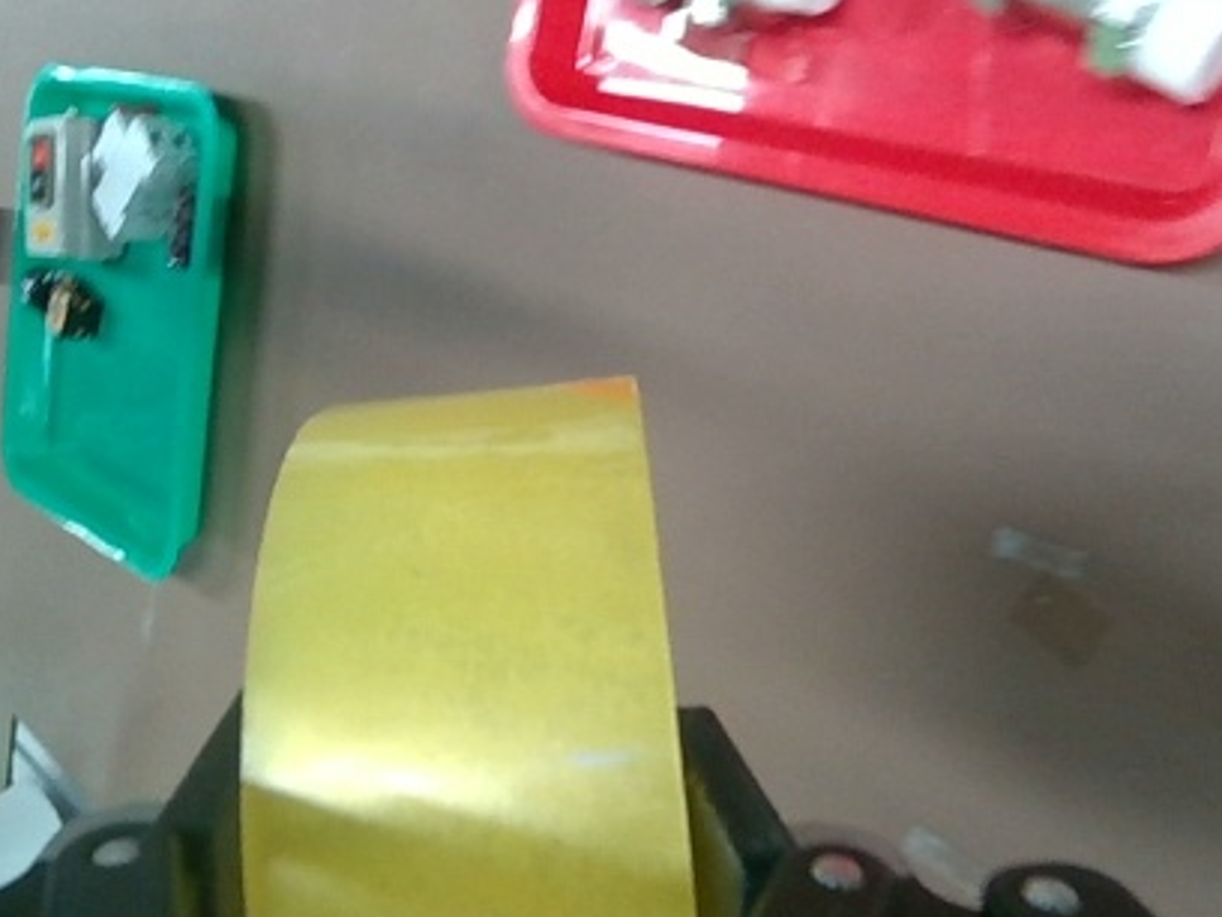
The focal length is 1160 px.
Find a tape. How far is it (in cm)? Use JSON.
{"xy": [462, 801], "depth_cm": 13.3}
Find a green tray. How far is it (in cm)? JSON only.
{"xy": [112, 412], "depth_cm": 86.3}
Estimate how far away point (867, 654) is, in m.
0.471
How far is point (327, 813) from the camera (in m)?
0.134
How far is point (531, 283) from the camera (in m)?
0.587
